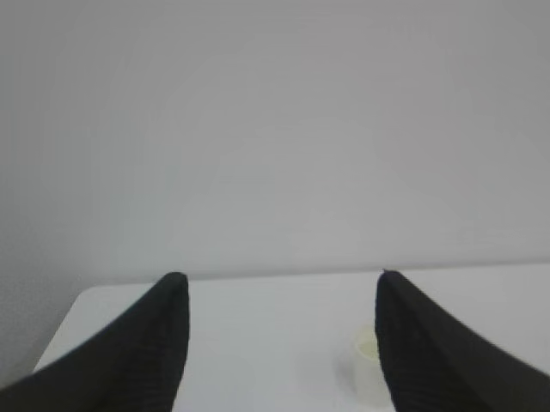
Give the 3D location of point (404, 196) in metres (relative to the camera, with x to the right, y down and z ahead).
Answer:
(0.218, 0.009, 0.716)

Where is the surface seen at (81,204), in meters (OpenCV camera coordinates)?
(-0.317, 0.021, 0.696)

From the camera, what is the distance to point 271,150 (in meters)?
0.676

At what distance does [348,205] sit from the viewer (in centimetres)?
71.6

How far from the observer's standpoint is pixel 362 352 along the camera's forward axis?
50.2cm

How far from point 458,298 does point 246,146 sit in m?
0.422

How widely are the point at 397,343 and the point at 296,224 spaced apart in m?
0.625

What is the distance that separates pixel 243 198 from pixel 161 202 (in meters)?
0.138

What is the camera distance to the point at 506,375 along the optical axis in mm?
73

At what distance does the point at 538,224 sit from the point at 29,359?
94.2 centimetres

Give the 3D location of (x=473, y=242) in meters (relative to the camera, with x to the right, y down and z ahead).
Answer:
(0.351, 0.090, 0.755)

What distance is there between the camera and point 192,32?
60.3 cm

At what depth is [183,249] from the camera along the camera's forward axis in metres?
0.741

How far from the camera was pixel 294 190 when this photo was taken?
702 millimetres

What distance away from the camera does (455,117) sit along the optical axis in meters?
0.672

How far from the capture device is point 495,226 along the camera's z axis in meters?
0.745

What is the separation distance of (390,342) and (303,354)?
51.5 centimetres

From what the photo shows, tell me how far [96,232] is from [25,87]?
25.0 cm
